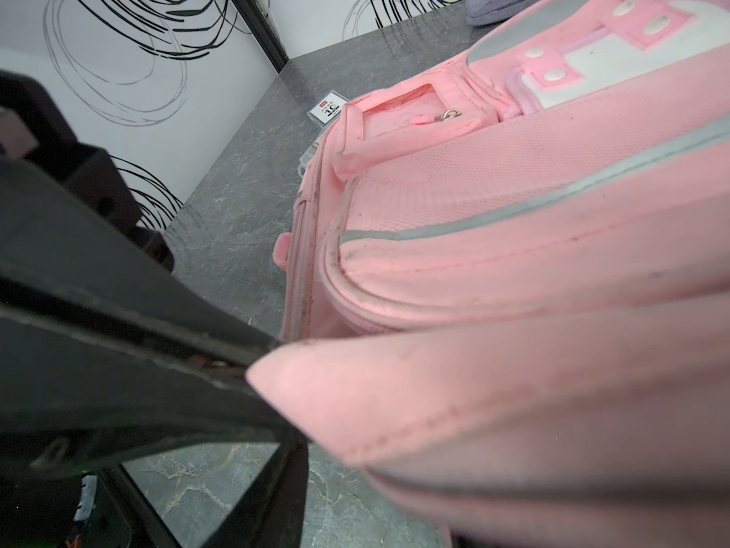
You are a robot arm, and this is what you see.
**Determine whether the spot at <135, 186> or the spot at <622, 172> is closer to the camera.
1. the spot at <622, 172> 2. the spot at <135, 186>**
1

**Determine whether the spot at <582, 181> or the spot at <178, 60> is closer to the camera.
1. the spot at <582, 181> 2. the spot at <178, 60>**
1

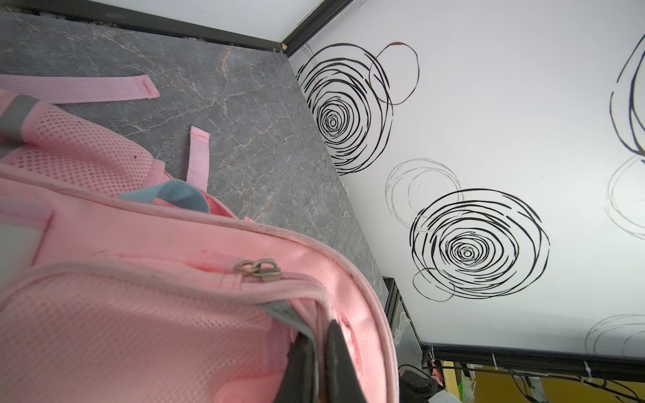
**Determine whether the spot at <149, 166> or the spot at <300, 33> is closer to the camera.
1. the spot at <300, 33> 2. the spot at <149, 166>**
2

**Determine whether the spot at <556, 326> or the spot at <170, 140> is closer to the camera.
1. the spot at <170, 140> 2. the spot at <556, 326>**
1

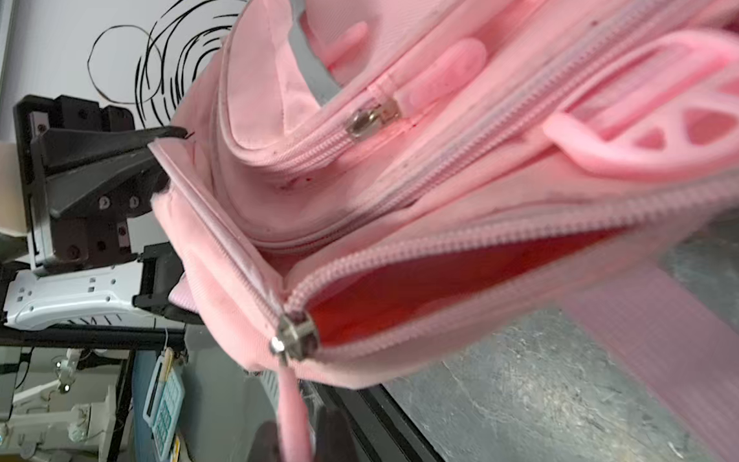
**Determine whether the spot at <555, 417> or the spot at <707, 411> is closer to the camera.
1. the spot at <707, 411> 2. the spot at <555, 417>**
1

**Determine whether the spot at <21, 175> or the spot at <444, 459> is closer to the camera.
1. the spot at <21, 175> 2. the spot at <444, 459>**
1

